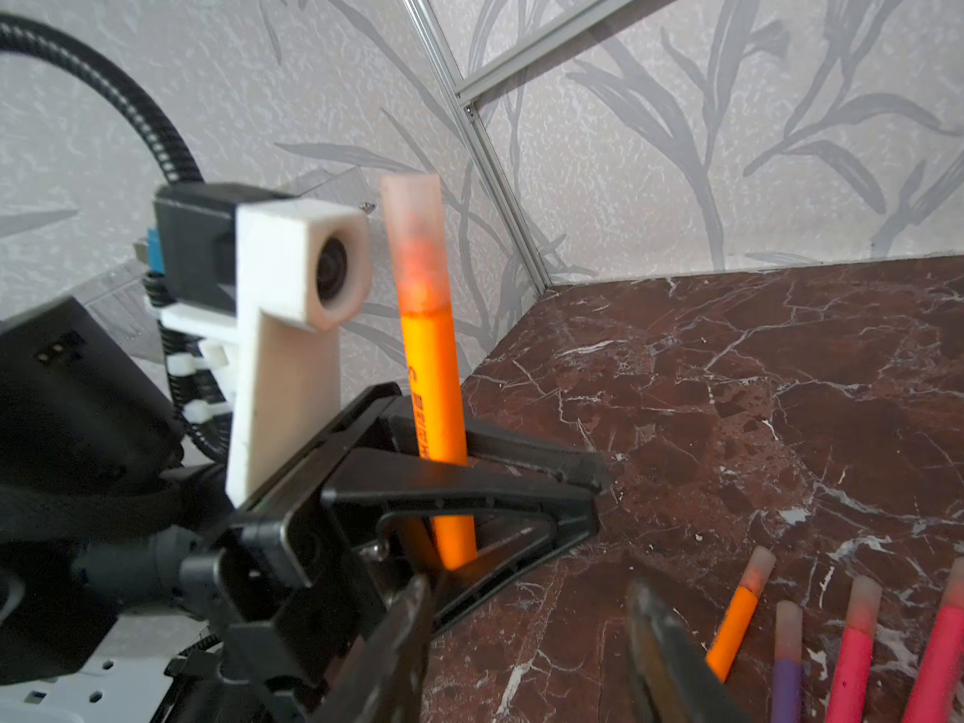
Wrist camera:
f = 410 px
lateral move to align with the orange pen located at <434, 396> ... 25 mm to the left
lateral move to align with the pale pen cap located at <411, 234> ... 28 mm to the left
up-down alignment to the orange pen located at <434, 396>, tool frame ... 22 mm up
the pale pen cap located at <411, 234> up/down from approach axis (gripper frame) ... 66 mm up
